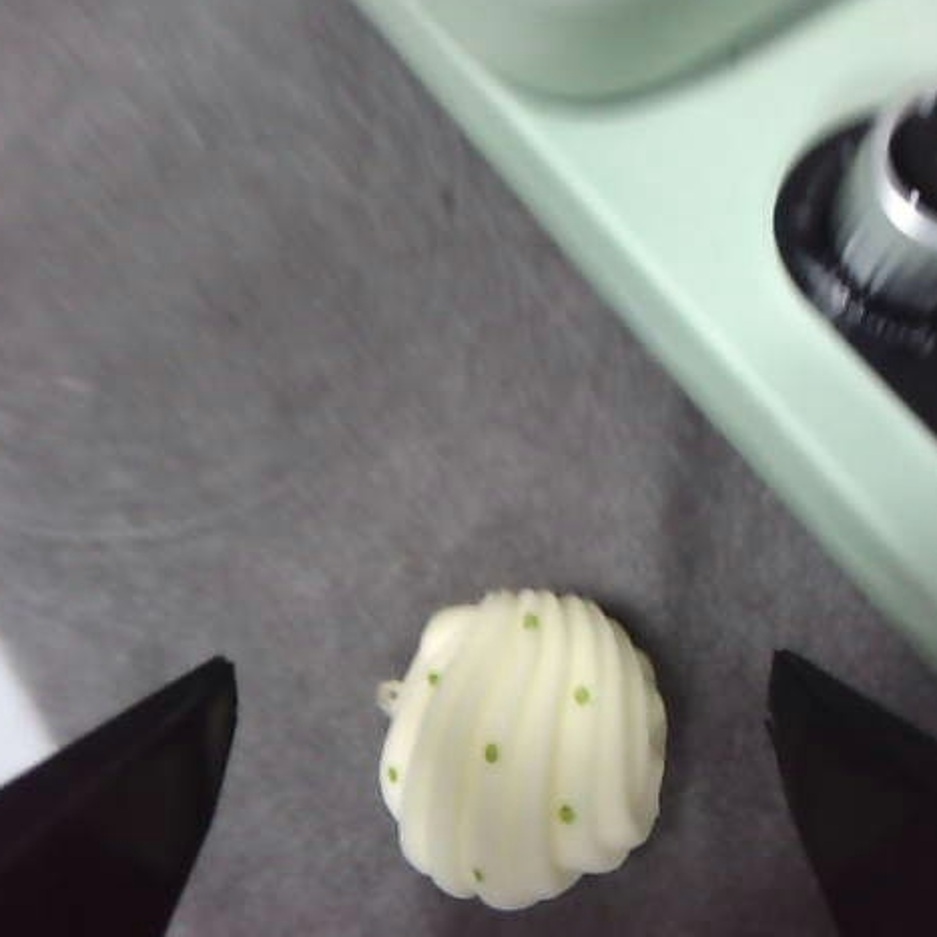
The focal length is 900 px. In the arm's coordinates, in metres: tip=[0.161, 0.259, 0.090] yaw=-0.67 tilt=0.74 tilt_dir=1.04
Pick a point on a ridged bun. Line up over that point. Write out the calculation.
Ridged bun: pixel (526, 745)
Spot straight below the gripper: (531, 715)
Gap right in the picture ≈ -0.001 m
Gap up in the picture ≈ -0.006 m
Picture right, in the arm's axes = (cos(yaw), sin(yaw)) = (cos(-0.67), sin(-0.67)) = (0.784, -0.621)
Picture up, in the arm's axes = (-sin(yaw), cos(yaw)) = (0.621, 0.784)
Move = gap right · picture right + gap up · picture up = -0.001 · (0.784, -0.621) + (-0.006) · (0.621, 0.784) = (-0.005, -0.004) m
Target = tip + move = (0.161, 0.259) + (-0.005, -0.004) = (0.156, 0.255) m
Distance to move = √((-0.005)² + (-0.004)²) = 0.006 m
Lined up before the move (within 0.02 m)? 0.006 < 0.02, so yes
